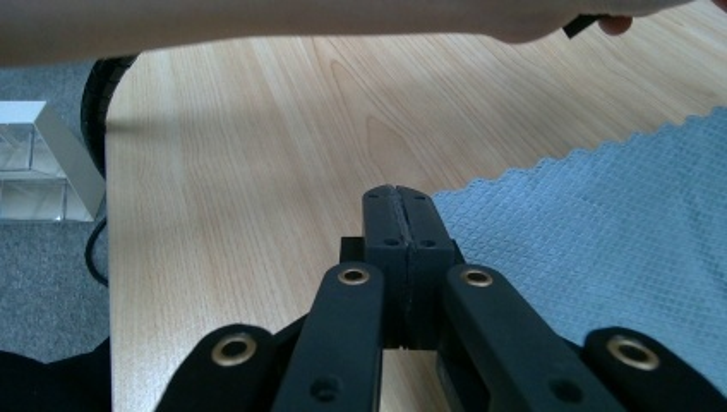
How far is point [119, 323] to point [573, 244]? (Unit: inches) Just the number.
7.5
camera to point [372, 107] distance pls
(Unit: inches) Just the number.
8.7
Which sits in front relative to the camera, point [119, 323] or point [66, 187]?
point [119, 323]
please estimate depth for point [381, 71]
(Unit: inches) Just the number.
9.5
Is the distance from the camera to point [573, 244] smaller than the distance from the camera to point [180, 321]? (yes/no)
no
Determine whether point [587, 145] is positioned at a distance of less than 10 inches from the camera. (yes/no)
yes
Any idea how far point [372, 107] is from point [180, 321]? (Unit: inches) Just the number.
5.9
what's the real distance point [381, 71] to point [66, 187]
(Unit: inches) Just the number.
46.2
